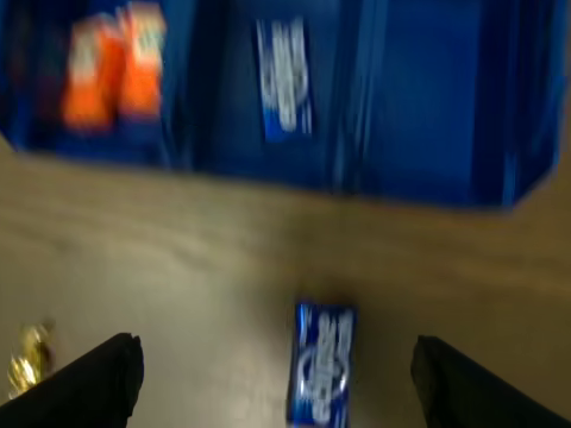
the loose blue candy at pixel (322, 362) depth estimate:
229 mm
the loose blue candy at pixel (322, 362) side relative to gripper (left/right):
right
